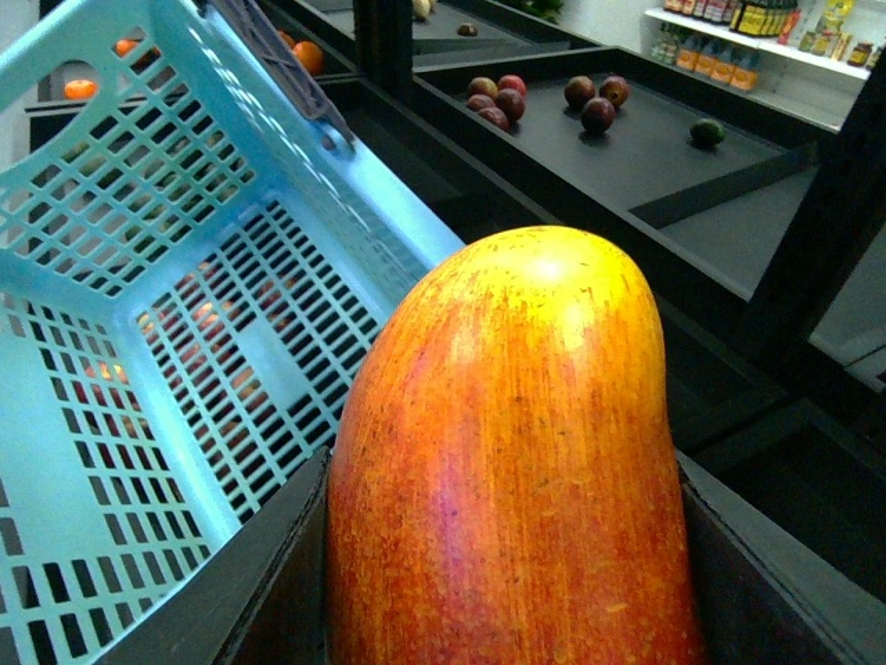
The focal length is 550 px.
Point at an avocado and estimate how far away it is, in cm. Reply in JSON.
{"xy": [706, 132], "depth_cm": 129.4}
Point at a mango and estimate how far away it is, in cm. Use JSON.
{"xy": [512, 457], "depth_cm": 7.1}
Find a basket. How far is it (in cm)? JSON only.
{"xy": [125, 220], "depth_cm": 48.1}
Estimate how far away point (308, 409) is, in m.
0.43
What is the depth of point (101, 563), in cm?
33.0
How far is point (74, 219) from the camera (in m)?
0.43
